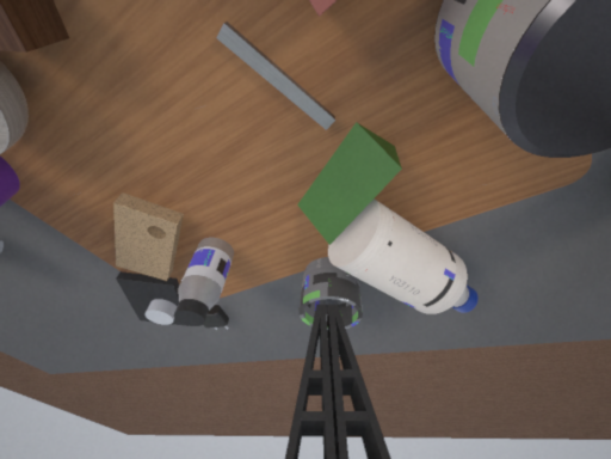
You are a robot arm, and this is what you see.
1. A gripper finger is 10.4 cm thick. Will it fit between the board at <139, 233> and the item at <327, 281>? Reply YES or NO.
YES
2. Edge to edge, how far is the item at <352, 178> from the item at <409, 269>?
0.4 cm
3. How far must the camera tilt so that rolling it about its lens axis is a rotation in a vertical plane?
46 deg
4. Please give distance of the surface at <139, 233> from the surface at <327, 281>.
21.0 cm
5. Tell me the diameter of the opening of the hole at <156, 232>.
1.9 cm
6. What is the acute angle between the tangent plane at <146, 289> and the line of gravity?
90 deg
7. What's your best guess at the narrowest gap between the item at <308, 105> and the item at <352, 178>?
1.7 cm
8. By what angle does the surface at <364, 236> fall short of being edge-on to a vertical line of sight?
0 deg
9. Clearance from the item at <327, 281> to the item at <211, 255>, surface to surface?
8.6 cm
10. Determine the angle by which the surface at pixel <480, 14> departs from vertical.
0 deg
